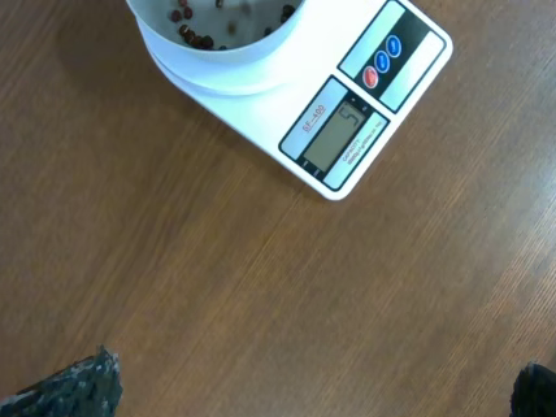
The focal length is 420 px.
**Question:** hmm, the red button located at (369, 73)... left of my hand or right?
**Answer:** right

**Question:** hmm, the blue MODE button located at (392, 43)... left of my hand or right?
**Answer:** right

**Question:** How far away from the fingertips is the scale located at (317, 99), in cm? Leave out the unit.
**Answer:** 25.0

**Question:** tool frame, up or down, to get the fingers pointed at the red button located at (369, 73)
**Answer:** up

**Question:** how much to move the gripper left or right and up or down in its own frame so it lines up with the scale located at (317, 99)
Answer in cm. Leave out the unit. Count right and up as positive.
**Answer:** [-0.4, 2.5]

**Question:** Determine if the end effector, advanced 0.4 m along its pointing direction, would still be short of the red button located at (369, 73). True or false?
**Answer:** false

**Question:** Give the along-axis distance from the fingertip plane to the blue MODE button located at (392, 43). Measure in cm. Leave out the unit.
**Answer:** 27.1

